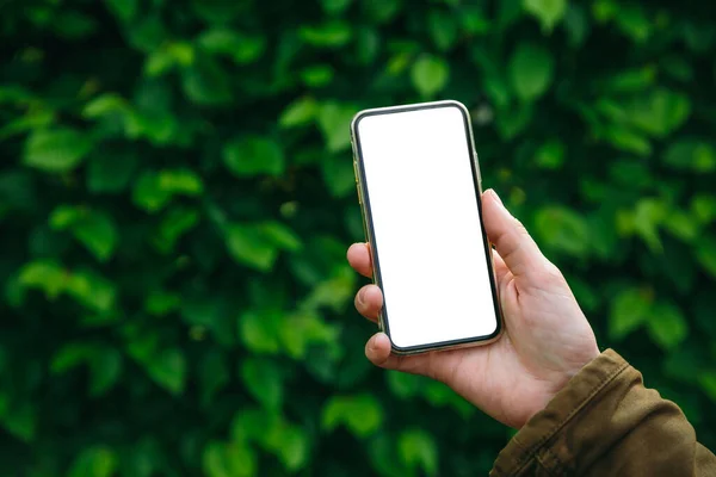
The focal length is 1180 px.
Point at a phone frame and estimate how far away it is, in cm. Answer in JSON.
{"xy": [375, 246], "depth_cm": 67.2}
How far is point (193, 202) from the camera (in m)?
0.86
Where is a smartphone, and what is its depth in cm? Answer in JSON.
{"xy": [425, 227], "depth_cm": 67.5}
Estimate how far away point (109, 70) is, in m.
0.87
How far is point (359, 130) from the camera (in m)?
0.68
